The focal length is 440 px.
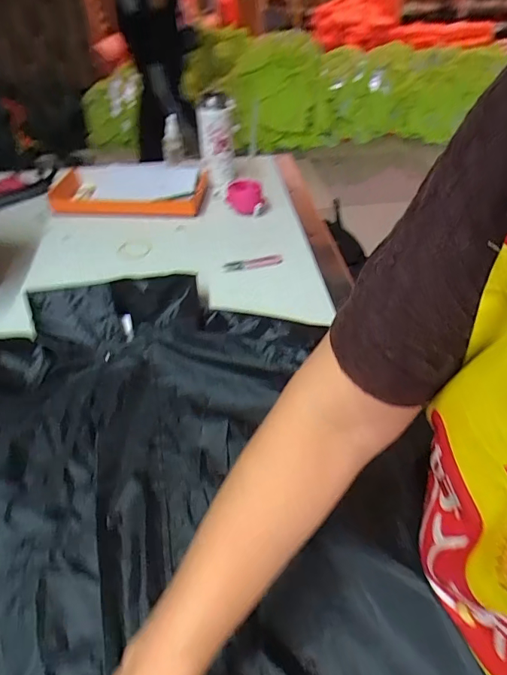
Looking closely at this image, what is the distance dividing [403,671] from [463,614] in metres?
0.091

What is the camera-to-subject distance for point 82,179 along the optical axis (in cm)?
107.7

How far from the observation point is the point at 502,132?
0.212 m

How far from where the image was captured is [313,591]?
368mm

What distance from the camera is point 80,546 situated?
42.7 centimetres

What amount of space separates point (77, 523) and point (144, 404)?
0.506 ft

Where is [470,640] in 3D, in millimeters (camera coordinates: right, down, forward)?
(127, 177, 259)

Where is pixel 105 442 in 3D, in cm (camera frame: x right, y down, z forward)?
(-16.9, 12.0, 50.9)

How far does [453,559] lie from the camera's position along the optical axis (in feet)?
0.849

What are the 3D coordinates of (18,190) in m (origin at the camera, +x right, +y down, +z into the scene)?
(-0.546, -0.342, 1.031)

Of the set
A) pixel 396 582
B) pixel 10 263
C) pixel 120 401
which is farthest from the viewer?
pixel 10 263

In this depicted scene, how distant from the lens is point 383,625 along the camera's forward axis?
1.107ft

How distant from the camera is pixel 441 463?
281 millimetres

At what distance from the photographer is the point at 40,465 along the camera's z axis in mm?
488

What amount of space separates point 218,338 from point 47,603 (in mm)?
335

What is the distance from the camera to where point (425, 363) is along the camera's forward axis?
26.2 cm

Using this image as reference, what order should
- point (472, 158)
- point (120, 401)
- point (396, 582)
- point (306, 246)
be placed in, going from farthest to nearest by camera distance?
point (306, 246) → point (120, 401) → point (396, 582) → point (472, 158)

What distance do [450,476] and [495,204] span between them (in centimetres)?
16.0

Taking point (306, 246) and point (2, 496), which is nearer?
point (2, 496)

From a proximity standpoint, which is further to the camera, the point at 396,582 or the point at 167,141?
the point at 167,141

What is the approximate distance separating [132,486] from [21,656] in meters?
0.161

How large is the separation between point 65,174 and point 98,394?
2.313 feet

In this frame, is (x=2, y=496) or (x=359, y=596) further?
(x=2, y=496)
